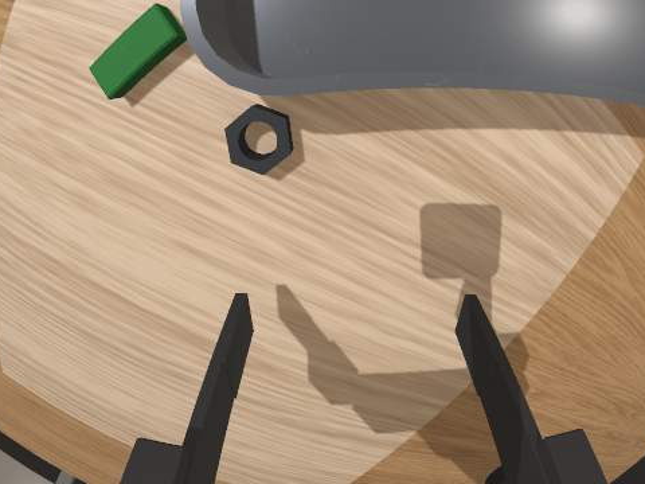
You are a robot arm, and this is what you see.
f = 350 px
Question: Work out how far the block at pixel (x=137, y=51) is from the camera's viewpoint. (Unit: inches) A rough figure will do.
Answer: 5in, roughly.

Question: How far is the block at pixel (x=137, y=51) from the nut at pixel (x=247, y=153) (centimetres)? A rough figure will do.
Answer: About 7cm, straight-line.

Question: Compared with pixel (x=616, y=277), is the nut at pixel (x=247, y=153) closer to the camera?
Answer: yes

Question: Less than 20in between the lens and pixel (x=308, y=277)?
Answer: yes

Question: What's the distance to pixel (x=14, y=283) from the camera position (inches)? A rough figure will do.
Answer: That's 7in.

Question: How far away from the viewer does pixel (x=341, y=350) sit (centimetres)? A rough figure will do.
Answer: Roughly 20cm from the viewpoint.

